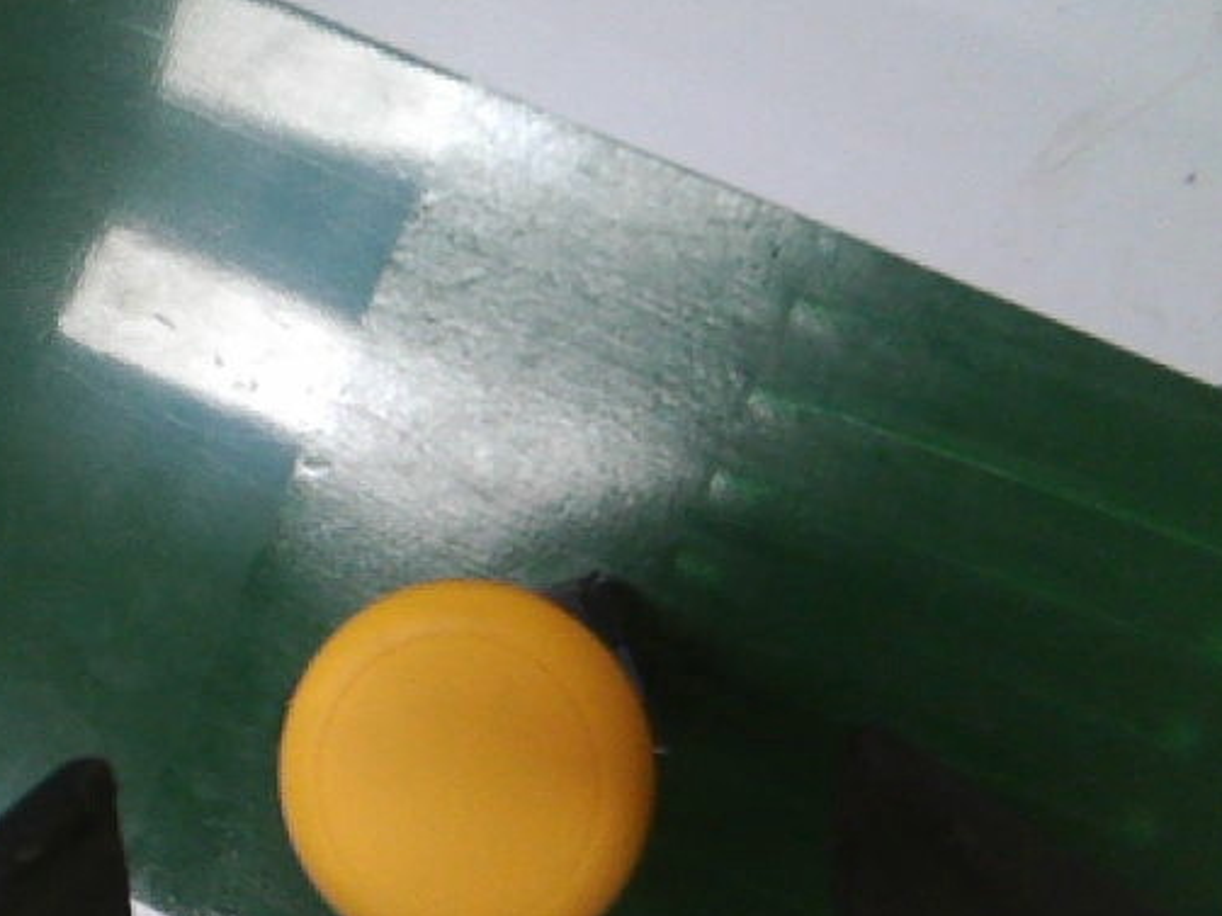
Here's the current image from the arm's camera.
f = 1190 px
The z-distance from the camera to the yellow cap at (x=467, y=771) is 103 mm.
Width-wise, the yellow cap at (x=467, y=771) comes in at 34 mm.
